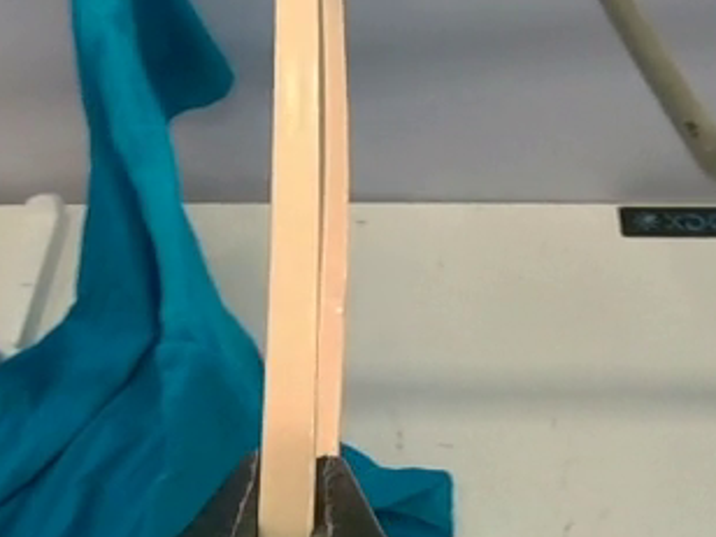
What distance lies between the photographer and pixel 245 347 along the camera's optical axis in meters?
0.325

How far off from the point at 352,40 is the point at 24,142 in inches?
12.17

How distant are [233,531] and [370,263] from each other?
24.96 inches

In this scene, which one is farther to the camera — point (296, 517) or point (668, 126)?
point (668, 126)

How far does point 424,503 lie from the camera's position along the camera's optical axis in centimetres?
52.7

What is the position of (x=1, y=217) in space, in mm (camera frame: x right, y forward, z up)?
(-319, 814, 45)

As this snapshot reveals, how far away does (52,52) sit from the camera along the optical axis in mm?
718

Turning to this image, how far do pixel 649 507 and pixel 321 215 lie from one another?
51.1cm

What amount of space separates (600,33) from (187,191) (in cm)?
36.3

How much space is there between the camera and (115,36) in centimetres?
32.0

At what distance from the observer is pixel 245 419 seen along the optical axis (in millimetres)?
306

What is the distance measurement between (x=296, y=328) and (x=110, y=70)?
226 mm

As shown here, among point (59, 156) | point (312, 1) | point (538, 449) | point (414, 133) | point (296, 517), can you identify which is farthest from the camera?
point (59, 156)

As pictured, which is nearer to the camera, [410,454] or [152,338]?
[410,454]

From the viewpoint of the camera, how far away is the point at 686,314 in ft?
2.215

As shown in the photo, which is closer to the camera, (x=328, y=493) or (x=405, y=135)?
(x=328, y=493)

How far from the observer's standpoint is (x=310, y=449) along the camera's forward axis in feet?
0.370

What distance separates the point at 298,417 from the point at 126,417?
0.564 m

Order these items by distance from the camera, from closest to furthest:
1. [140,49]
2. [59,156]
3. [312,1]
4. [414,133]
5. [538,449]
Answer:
[312,1]
[538,449]
[140,49]
[414,133]
[59,156]

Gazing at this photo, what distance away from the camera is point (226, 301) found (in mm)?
726

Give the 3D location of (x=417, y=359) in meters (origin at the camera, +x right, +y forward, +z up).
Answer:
(0.043, 0.669, -0.068)

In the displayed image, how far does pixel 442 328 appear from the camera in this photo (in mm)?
686

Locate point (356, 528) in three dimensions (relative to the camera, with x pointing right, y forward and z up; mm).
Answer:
(0, 105, -31)
